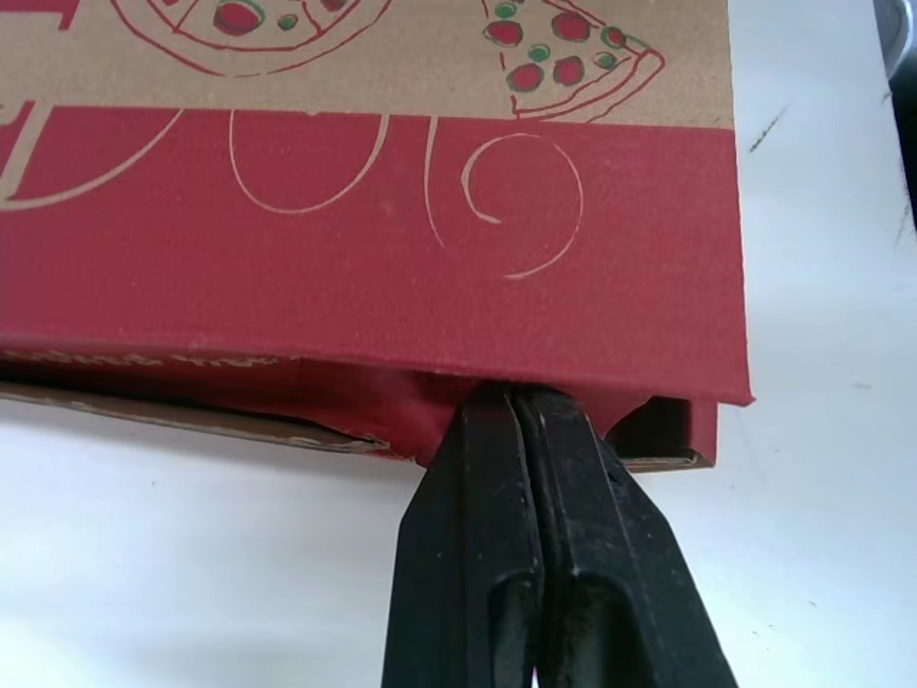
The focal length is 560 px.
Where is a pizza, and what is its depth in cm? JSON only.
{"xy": [570, 65], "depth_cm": 10.6}
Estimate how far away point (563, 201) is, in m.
0.094
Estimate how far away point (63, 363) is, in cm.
11.0
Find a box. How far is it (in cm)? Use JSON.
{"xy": [335, 214], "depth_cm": 9.6}
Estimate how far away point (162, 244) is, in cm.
9.7
